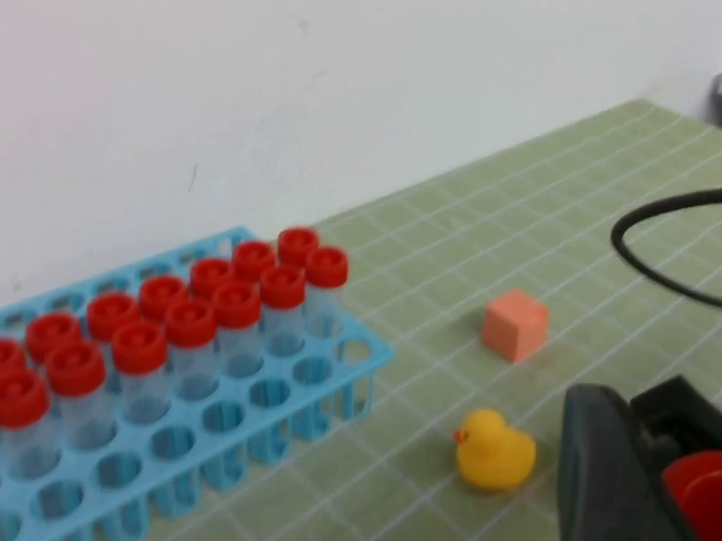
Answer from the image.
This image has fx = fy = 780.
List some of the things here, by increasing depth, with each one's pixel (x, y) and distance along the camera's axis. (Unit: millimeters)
- yellow rubber duck: [491, 455], 488 mm
- orange cube: [515, 325], 595 mm

